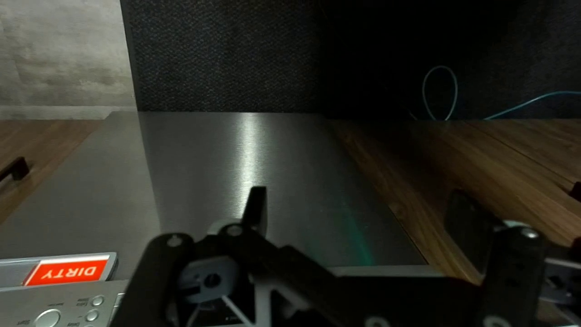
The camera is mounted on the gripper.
From the camera's viewpoint, the closer of the spot at pixel column 428, row 129 and the spot at pixel column 460, row 153 is the spot at pixel column 460, row 153.
From the camera's viewpoint, the closer of the spot at pixel column 465, row 250 and the spot at pixel column 79, row 66 is the spot at pixel column 465, row 250.
From the camera's viewpoint, the closer of the spot at pixel column 482, row 67 and the spot at pixel column 203, row 286 is the spot at pixel column 203, row 286.
The distance from the camera to the dark mat at column 218, row 54 is 95.5 centimetres.
Straight-line distance, the dark mat at column 218, row 54 to the spot at pixel column 465, row 250: 93.0 centimetres.
The camera's distance to the spot at pixel column 202, row 78 comes out to 97.9 centimetres.
